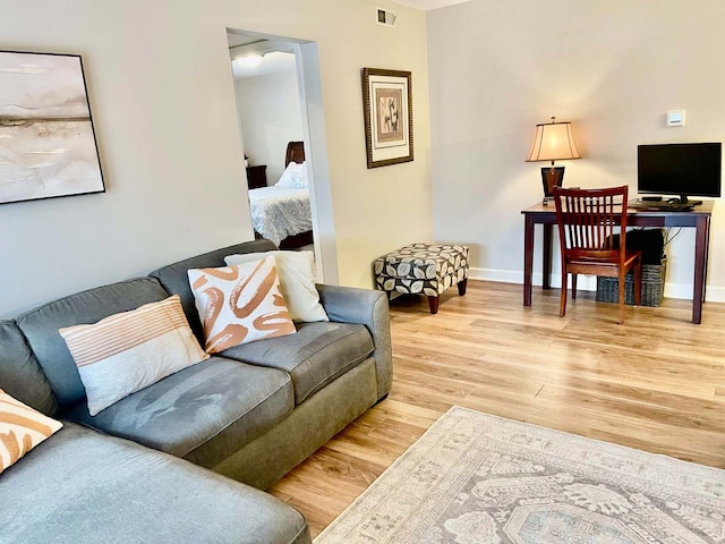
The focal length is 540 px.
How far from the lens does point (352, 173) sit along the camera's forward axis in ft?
12.9

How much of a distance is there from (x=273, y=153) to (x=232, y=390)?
6.08 meters

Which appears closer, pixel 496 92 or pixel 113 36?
pixel 113 36

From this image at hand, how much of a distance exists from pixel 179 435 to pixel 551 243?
11.7 feet

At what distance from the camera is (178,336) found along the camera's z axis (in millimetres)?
2238

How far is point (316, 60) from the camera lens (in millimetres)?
3539

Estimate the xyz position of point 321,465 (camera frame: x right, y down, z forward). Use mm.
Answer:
(-177, 825, 2309)

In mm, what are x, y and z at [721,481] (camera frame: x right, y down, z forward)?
(1332, 776, 2008)

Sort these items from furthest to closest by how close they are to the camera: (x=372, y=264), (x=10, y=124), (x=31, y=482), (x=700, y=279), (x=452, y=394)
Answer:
(x=372, y=264) → (x=700, y=279) → (x=452, y=394) → (x=10, y=124) → (x=31, y=482)

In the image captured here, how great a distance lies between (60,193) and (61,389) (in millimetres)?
834

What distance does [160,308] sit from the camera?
226 cm

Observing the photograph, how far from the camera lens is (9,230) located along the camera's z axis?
2.17 meters

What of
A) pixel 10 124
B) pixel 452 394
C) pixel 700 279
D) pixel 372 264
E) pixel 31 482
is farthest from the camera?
pixel 372 264

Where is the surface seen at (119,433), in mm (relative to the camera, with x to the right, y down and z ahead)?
(-831, 552, 1850)

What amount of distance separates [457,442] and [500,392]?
541 mm

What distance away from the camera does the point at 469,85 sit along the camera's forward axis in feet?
15.1

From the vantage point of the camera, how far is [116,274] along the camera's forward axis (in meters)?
2.55

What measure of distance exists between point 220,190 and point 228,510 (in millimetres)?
2021

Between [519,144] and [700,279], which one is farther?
[519,144]

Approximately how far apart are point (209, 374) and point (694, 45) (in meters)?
3.80

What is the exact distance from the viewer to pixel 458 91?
4645mm

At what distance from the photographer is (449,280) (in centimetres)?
418

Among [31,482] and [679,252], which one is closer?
[31,482]
